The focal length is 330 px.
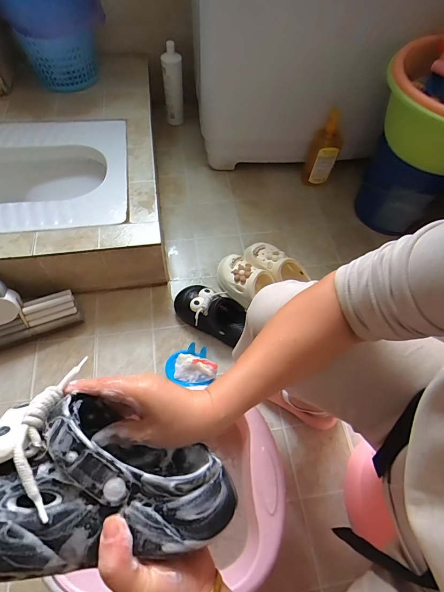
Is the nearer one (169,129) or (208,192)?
(208,192)

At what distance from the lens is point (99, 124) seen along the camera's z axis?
40.28 inches

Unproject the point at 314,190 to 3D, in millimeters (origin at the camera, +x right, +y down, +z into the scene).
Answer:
(318, -362, 1122)

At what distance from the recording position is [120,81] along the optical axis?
125.5 centimetres

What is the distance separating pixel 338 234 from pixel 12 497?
100.0 cm

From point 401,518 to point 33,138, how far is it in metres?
1.239

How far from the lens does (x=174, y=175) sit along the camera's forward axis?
117.7cm

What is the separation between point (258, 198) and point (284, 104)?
0.331 meters

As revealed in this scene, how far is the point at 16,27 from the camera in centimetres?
96.6

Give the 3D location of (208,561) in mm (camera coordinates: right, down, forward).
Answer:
(-11, 225, 277)

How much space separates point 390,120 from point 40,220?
3.042ft

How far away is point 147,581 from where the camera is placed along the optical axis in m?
0.234

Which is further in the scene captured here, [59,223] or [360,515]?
[59,223]

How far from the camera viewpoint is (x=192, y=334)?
896 mm

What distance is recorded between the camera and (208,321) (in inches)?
32.89

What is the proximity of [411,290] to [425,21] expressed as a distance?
793 mm

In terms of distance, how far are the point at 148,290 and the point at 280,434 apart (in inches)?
20.54

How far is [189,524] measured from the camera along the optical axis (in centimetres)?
25.4

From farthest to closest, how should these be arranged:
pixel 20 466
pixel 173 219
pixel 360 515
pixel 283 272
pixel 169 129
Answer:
pixel 169 129
pixel 173 219
pixel 283 272
pixel 360 515
pixel 20 466

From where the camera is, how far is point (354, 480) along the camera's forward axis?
28.39 inches

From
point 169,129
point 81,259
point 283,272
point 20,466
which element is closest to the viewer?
point 20,466

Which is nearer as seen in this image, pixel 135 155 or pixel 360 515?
pixel 360 515

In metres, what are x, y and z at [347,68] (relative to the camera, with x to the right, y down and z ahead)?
(0.279, -0.507, 0.725)
